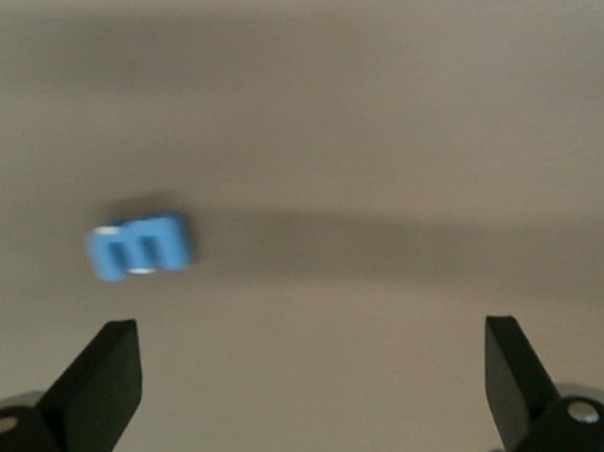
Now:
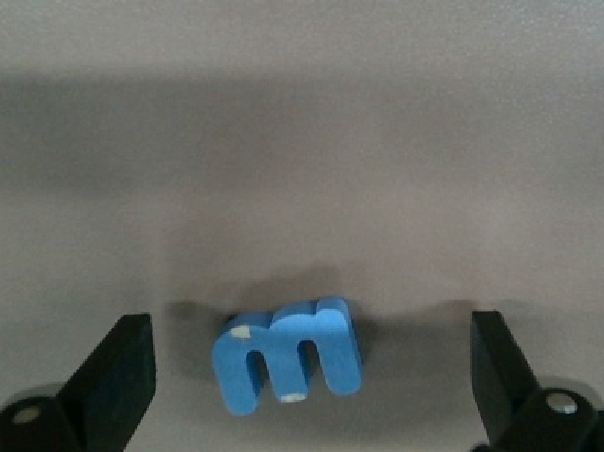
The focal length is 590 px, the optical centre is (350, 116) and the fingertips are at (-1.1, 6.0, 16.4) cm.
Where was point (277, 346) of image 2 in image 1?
[129, 239]
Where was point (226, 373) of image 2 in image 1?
[95, 255]
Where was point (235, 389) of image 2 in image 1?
[103, 264]
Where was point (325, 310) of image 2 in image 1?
[162, 218]
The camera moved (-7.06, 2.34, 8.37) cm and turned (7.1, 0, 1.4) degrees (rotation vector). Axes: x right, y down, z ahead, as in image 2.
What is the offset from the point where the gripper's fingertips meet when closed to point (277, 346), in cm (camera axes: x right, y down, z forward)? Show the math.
Match in image 1: (129, 239)
Lens distortion: small
Corrected for the turn = (129, 239) rotated by (-7.1, 0, -1.4) degrees = (125, 323)
Shift in x = 125 - 277 = -152 px
Pixels from centre = 125 - 350 = -225 px
Depth = (focal length * move right - pixels from centre * move ahead) / shift = (590 * (-7.06) - (-225) * 8.37) / (-152) = (-4165.4 - (-1883.25)) / (-152) = -2282.15 / (-152) = 15.0 cm
Right of the camera = (x - centre x) * depth / focal length = (277 - 350) * 15.0 / 590 = -1.9 cm
Down from the camera = (y - centre y) * depth / focal length = (346 - 116) * 15.0 / 590 = 5.8 cm
Offset = (right, down, depth) - fingertips = (-1.9, 5.8, 15.0) - (-1.1, 6.0, 16.4) = (-0.8, -0.2, -1.4) cm
Would the fingertips close on that exact spot? yes
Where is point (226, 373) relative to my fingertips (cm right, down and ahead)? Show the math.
Match in image 1: (95, 255)
Lens distortion: small
Corrected for the turn = (95, 255) rotated by (-7.1, 0, -1.4) degrees = (90, 341)
Shift in x = 90 - 226 = -136 px
Pixels from centre = 90 - 350 = -260 px
Depth = (focal length * move right - pixels from centre * move ahead) / shift = (590 * (-7.06) - (-260) * 8.37) / (-136) = (-4165.4 - (-2176.2)) / (-136) = -1989.2 / (-136) = 14.6 cm
Right of the camera = (x - centre x) * depth / focal length = (226 - 350) * 14.6 / 590 = -3.1 cm
Down from the camera = (y - centre y) * depth / focal length = (373 - 116) * 14.6 / 590 = 6.4 cm
Offset = (right, down, depth) - fingertips = (-3.1, 6.4, 14.6) - (-1.1, 6.0, 16.4) = (-2.0, 0.4, -1.8) cm
Would the fingertips close on that exact spot? maybe
